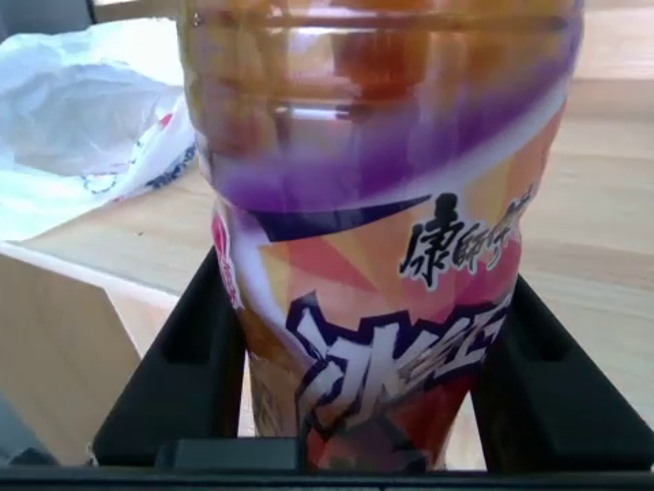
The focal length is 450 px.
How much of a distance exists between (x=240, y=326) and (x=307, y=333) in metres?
0.02

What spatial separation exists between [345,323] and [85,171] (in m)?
0.57

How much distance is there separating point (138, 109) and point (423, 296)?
666 millimetres

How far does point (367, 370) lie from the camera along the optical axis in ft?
0.26

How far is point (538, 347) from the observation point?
88 millimetres

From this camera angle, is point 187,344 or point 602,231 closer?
point 187,344

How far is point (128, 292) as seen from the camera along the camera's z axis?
0.34 m

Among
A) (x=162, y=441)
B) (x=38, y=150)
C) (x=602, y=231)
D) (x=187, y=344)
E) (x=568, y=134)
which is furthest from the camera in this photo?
(x=38, y=150)

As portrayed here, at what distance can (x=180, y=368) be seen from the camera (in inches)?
3.09

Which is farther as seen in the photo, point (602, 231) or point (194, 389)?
point (602, 231)

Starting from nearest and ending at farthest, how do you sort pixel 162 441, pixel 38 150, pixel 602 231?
pixel 162 441 → pixel 602 231 → pixel 38 150

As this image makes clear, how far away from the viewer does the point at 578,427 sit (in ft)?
0.23

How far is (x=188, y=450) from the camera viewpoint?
0.202 feet

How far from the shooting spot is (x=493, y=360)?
8.9 cm

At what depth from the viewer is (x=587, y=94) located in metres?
0.49

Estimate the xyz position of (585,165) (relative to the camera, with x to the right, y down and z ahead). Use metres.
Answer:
(0.216, -0.067, 0.374)

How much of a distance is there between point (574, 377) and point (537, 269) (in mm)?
228

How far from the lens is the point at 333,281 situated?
7.0 centimetres

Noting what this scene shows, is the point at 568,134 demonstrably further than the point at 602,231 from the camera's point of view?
Yes

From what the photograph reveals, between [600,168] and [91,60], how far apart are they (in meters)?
0.60

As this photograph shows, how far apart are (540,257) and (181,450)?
0.931ft

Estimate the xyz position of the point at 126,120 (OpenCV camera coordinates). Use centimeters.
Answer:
(-29.1, -18.0, 63.2)

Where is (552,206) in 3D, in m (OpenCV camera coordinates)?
(0.169, -0.029, 0.335)
